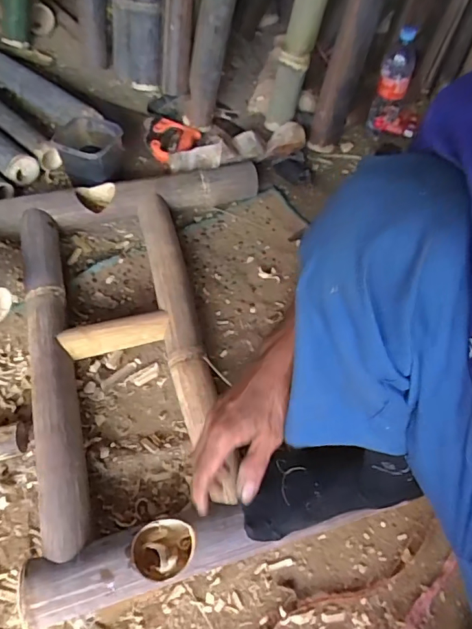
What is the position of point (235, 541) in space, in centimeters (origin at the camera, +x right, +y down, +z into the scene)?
(-0.1, 27.8, 56.5)

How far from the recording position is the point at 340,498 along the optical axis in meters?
0.559

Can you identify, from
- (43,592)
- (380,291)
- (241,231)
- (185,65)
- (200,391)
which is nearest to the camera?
(380,291)

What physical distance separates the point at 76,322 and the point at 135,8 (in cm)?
78.4

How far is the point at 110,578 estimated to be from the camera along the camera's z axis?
1.751 feet

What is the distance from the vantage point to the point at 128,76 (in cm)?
115.9

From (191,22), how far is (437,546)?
1187mm

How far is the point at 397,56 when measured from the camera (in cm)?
98.2

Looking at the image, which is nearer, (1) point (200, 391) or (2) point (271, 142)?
(1) point (200, 391)

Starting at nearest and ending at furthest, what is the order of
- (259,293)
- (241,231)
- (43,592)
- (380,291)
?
(380,291) < (43,592) < (259,293) < (241,231)

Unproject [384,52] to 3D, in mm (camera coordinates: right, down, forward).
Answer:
(399, -706, 1243)

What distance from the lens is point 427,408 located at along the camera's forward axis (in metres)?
0.356

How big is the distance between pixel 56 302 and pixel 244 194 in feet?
1.462

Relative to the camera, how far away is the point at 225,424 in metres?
0.452

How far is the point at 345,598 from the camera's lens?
1.936 feet

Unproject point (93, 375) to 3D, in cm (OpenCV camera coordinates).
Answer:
(-23.1, 9.9, 74.5)

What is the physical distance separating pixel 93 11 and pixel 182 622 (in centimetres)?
120.3

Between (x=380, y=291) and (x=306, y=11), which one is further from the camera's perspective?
(x=306, y=11)

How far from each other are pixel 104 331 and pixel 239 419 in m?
0.351

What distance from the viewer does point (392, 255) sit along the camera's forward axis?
26.5 centimetres

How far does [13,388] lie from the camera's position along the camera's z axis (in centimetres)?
72.6

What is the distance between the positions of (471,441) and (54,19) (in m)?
1.490

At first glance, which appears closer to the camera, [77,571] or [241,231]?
[77,571]
